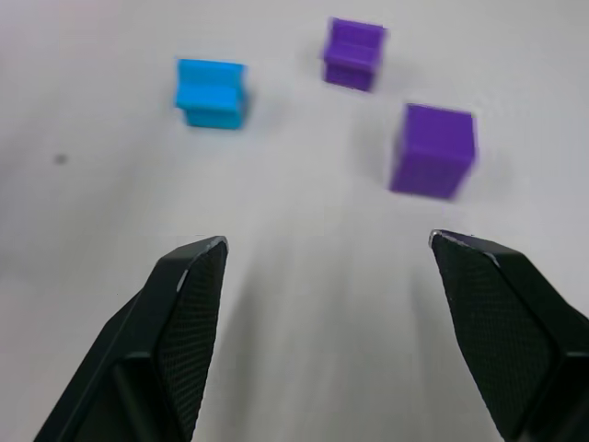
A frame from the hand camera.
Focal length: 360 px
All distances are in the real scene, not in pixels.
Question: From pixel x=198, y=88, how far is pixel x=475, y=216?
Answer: About 5.6 in, straight-line.

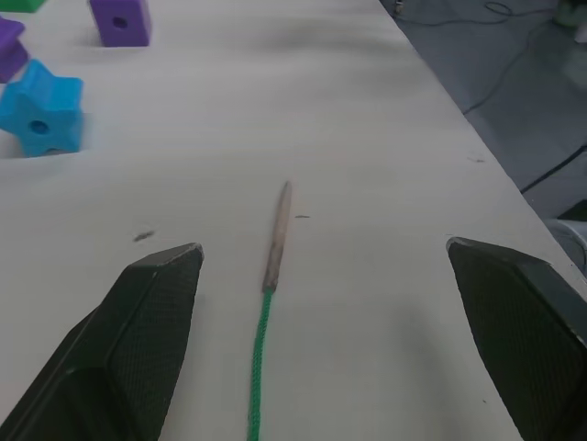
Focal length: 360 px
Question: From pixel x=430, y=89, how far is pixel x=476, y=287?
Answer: About 6.7 in, straight-line.

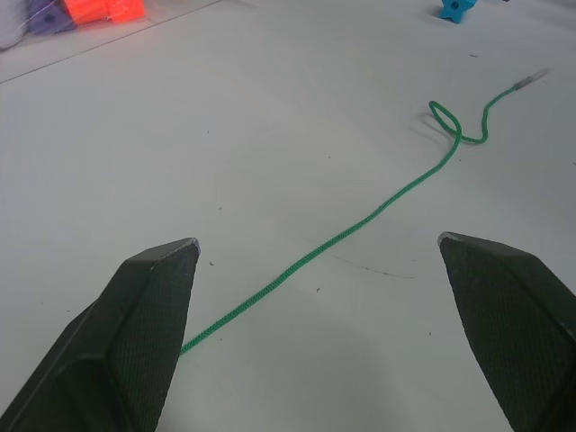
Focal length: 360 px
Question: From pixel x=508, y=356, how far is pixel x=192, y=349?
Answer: About 4.2 in, straight-line.

